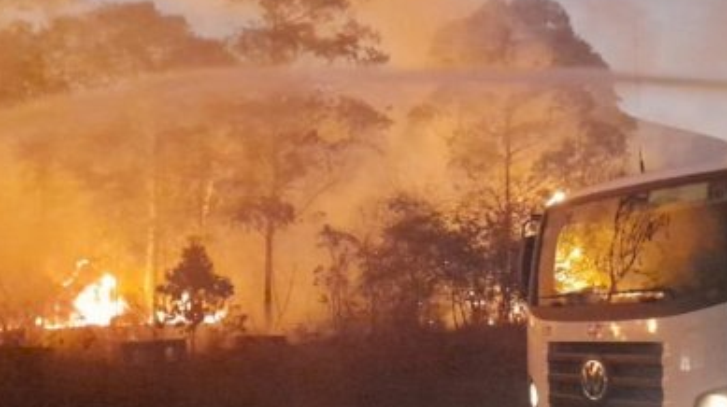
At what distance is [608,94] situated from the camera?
919 inches

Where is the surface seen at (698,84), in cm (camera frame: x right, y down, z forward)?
(268, -96, 893)

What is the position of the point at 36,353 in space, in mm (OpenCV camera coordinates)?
(-3270, 1519, 11749)

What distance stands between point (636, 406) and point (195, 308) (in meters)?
12.4

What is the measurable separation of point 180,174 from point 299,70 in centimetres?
409

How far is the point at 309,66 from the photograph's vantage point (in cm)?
2308

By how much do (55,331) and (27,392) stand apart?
6.09 m

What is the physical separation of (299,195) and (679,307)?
19.4m

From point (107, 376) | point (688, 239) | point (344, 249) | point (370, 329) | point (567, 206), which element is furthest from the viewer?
point (344, 249)

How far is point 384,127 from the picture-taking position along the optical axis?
24.5m

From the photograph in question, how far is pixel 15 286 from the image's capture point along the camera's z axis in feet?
74.0

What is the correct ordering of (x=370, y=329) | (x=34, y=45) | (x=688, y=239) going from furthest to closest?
(x=34, y=45), (x=370, y=329), (x=688, y=239)

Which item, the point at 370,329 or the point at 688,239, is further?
the point at 370,329

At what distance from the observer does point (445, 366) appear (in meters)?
15.4

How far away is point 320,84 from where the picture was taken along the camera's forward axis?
23475mm

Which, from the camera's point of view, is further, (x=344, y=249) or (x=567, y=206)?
(x=344, y=249)

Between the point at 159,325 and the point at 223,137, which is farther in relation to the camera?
the point at 223,137

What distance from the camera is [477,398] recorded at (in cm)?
1388

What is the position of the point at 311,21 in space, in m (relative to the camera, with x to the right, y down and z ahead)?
(-1.03, -3.65, 23.10)

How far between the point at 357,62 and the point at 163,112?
463 centimetres

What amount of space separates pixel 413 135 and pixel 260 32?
13.6 feet

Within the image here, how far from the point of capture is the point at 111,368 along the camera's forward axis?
1233cm

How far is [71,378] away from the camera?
11.5m
